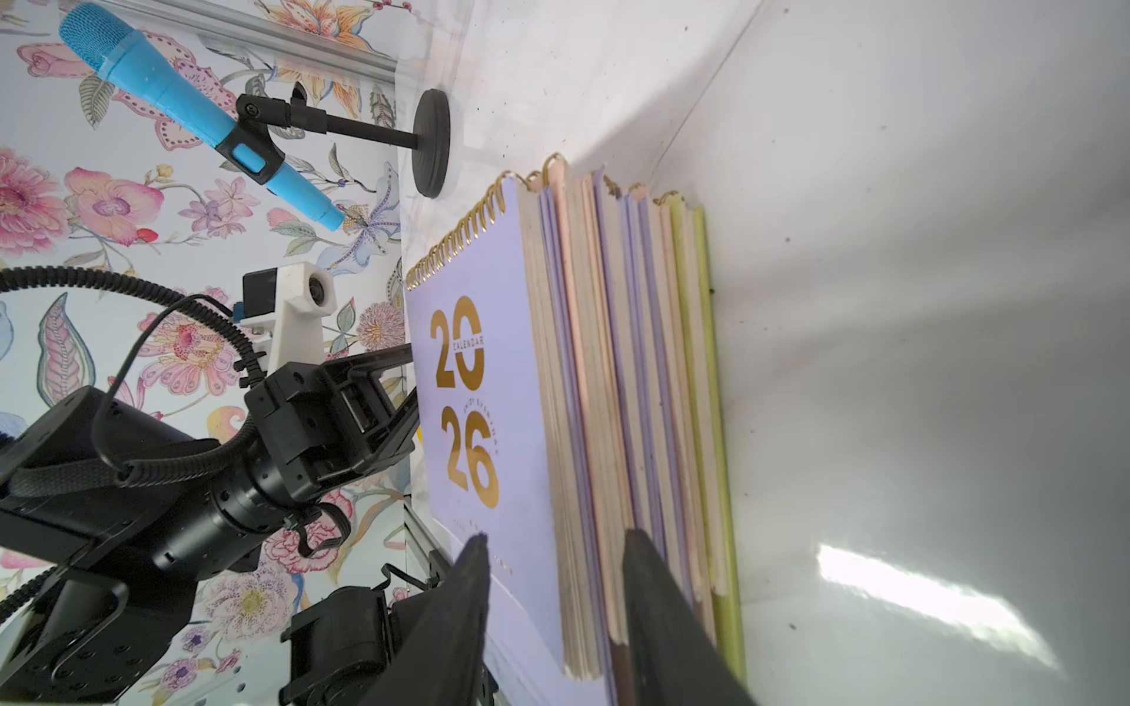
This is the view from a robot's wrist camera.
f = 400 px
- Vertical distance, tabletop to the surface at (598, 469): 62 mm
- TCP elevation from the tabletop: 85 mm
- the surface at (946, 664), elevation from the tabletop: 0 mm
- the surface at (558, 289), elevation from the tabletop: 69 mm
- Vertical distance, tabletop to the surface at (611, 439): 56 mm
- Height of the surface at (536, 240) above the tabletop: 76 mm
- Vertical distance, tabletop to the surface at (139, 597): 217 mm
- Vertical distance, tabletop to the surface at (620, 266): 48 mm
